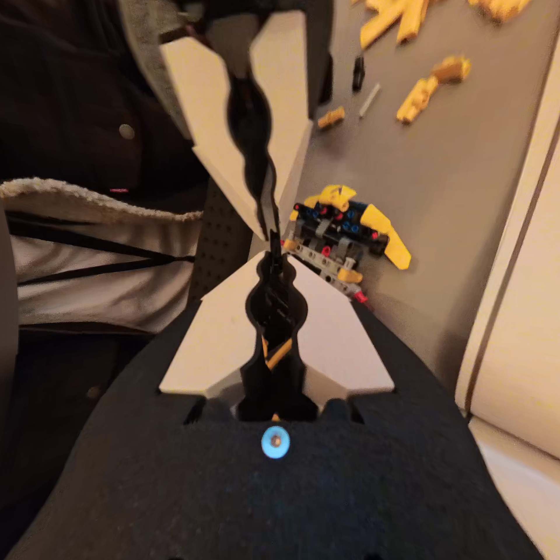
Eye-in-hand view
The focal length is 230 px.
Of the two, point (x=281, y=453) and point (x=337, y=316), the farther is point (x=337, y=316).
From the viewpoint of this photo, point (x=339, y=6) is 22.2 centimetres away.
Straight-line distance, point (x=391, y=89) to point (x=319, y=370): 21.6 centimetres.
